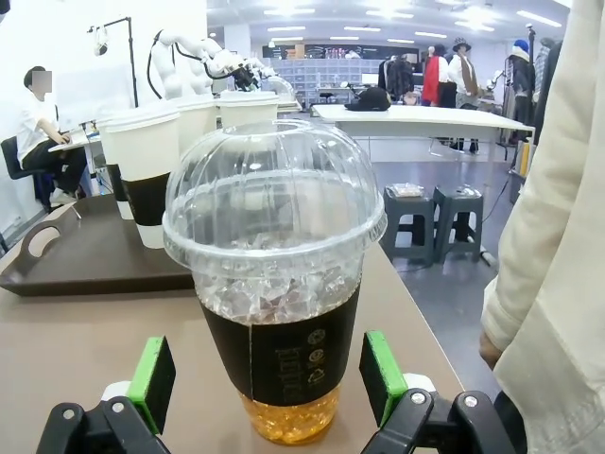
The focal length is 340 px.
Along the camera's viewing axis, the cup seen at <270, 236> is 4.5 inches out.
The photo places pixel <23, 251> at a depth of 14.7 inches.
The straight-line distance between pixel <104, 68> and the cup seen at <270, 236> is 98.0 inches.
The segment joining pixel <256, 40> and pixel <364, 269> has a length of 220.1 inches.
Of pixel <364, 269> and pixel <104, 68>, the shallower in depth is pixel <364, 269>.
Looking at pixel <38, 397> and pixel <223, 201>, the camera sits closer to pixel <223, 201>.
